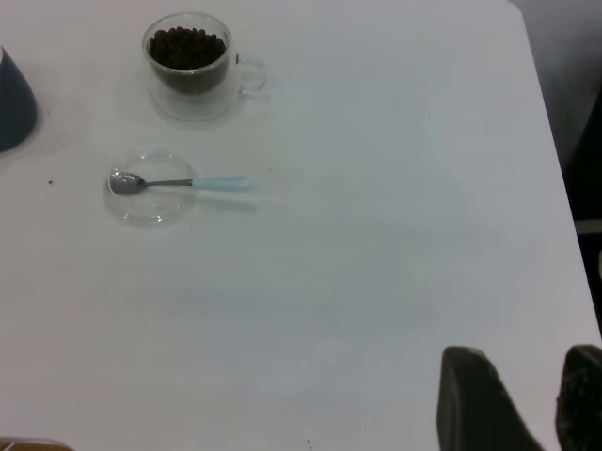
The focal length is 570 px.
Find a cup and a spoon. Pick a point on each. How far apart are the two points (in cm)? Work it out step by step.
Cup: at (198, 94), depth ≈ 58.6 cm
Spoon: at (126, 183), depth ≈ 55.7 cm
Difference in the image plane ≈ 11.4 cm
Depth difference = 58.6 − 55.7 = 2.9 cm
Straight-line distance = √(difference in the image plane² + depth difference²) = √(11.4² + 2.9²) = 11.8 cm
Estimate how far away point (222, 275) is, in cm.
51.7
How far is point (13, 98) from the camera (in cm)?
54.9
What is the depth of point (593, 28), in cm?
83.0
